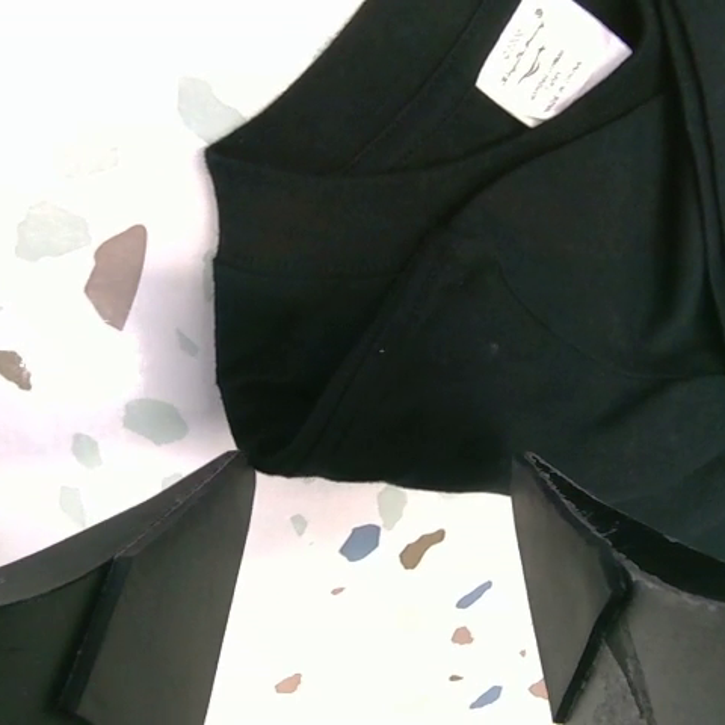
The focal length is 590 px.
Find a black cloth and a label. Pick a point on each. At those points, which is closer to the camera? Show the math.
Black cloth: pixel (630, 290), depth ≈ 18.2 cm
Label: pixel (556, 52), depth ≈ 15.4 cm
Compare the depths: 15.4 < 18.2
Closer to the camera: label
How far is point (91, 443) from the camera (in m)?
0.161
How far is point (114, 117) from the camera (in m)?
0.135
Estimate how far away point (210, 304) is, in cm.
15.7
